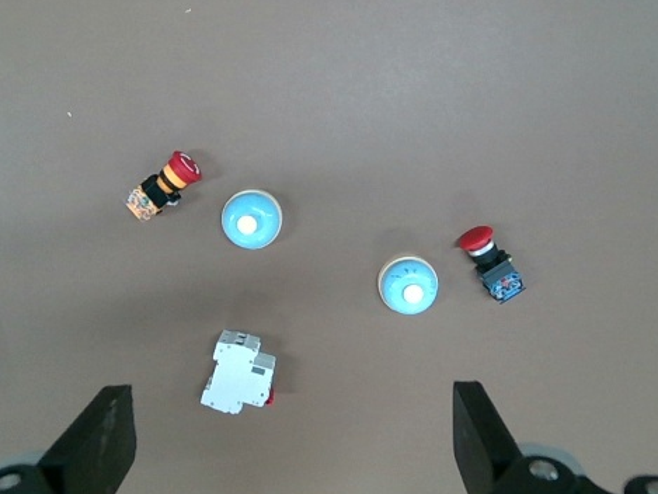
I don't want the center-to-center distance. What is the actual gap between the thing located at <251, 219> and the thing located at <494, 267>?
around 18.9 cm
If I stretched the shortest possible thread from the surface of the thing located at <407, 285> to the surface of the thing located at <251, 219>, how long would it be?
around 11.7 cm
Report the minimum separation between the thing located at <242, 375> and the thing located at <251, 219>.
around 9.8 cm
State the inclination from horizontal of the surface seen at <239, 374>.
around 4°
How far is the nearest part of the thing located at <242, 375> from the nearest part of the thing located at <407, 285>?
around 13.3 cm
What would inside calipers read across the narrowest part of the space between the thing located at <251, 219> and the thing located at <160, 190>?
around 3.7 cm
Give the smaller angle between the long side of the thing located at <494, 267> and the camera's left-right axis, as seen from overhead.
around 60°
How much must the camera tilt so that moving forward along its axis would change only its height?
around 13°
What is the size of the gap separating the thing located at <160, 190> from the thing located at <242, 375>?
around 14.5 cm
